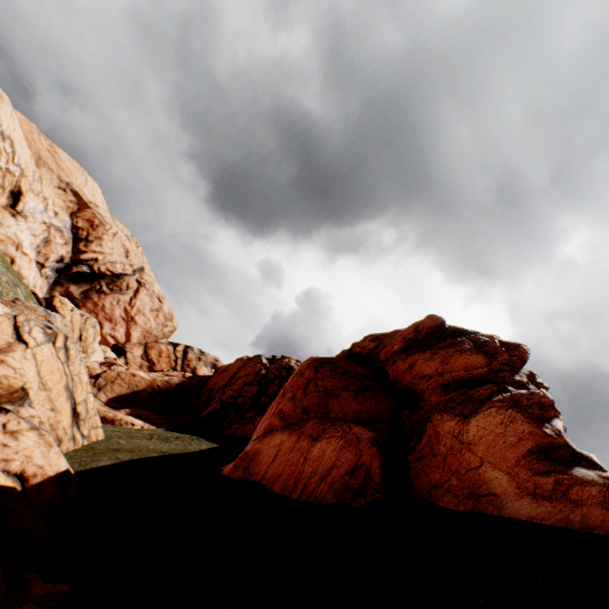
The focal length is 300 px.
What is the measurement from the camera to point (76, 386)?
16547 millimetres

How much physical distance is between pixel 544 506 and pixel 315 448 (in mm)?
6276

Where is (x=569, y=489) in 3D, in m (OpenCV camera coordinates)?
(5.18, 3.62, 5.95)

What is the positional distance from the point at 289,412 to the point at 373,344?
4789mm

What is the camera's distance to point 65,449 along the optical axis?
15.1 meters

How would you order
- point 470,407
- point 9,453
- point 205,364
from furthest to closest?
1. point 205,364
2. point 9,453
3. point 470,407

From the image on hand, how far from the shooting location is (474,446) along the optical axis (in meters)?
7.59

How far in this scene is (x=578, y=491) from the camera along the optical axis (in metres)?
5.84

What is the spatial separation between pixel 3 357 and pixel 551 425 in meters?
18.8

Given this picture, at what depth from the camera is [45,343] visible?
14859mm

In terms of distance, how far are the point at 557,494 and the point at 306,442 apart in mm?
6894

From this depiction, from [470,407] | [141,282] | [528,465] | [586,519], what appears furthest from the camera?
[141,282]

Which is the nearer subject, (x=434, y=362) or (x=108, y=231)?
(x=434, y=362)

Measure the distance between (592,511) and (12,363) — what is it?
1857cm

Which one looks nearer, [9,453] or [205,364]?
[9,453]

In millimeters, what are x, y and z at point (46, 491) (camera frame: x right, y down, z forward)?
(-8882, 6428, 10469)

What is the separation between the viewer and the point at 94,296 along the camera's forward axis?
5119 cm

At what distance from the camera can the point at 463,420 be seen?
8102mm

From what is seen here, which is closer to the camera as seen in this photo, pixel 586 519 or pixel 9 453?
pixel 586 519

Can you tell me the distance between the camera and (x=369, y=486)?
30.4 ft

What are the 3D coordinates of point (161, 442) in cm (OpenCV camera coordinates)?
(-902, 866, 1919)

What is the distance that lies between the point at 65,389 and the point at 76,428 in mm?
2278

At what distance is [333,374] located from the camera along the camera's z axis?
13.2 m
